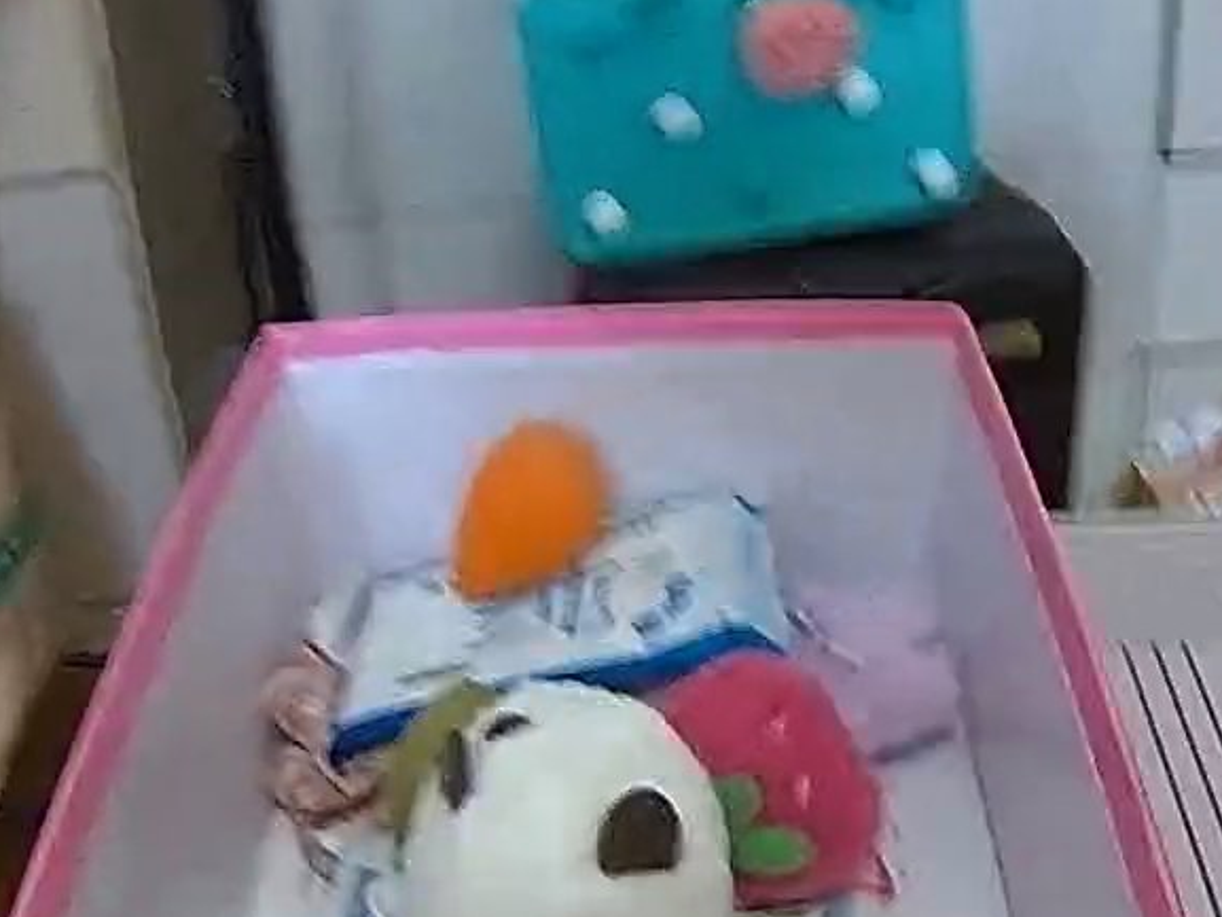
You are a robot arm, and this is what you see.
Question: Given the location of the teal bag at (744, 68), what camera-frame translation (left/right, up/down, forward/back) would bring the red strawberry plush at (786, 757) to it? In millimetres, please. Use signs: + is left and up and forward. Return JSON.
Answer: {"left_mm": 10, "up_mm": 379, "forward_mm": 626}

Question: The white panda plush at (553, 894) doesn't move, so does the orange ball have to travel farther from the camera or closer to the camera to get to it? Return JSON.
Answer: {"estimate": "closer"}

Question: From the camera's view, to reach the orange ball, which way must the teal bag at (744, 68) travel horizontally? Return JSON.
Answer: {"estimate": "left"}

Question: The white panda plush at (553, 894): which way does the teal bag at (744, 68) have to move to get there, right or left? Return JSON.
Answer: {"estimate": "left"}

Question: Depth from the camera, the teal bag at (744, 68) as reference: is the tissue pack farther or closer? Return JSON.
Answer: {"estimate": "closer"}

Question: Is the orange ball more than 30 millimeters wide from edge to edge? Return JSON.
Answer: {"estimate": true}

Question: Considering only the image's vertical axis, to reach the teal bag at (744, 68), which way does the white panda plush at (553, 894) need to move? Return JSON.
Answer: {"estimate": "up"}

